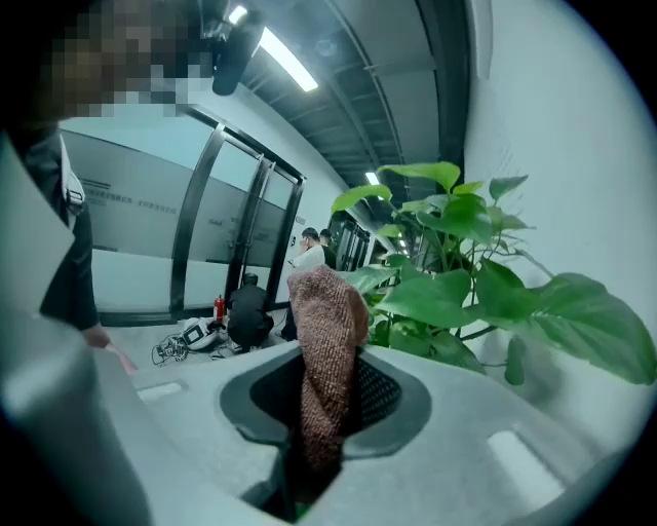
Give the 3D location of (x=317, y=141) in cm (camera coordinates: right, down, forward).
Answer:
(-23.7, -222.7, 241.1)

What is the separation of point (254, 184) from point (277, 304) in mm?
2042

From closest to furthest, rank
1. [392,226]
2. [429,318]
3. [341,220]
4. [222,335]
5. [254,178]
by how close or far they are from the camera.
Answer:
[429,318], [392,226], [222,335], [254,178], [341,220]

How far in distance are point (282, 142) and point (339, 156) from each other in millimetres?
1209

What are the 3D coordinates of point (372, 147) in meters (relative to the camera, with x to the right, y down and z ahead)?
(0.720, -2.001, 2.280)

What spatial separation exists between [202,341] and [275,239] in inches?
70.51

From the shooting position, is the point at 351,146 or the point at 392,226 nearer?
the point at 392,226

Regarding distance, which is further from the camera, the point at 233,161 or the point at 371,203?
the point at 371,203

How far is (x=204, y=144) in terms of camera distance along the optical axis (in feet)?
4.117

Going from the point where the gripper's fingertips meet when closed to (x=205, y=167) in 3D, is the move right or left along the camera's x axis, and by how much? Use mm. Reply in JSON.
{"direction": "left", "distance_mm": 1473}

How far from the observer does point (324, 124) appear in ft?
6.530

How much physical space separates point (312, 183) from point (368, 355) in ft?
10.361

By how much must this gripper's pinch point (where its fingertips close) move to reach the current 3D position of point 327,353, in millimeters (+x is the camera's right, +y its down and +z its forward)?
(6, -2, -28)

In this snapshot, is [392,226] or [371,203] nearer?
[392,226]

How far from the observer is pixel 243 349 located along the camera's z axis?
53.78 inches

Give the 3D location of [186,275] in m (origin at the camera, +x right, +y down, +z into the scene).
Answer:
(-1.750, 0.160, 1.473)

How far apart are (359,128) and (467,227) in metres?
2.644

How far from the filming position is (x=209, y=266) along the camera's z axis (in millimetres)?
1713

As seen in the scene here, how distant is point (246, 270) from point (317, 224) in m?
1.688

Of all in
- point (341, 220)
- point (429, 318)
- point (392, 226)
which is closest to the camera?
point (429, 318)

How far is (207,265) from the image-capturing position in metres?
1.688

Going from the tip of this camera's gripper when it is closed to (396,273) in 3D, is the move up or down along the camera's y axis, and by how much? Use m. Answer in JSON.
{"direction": "up", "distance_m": 0.036}

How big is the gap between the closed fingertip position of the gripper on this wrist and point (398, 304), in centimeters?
9.2

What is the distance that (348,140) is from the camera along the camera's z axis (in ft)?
7.405

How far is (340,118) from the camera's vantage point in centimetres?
181.0

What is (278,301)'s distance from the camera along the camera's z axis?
2.717m

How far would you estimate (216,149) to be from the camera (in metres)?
1.378
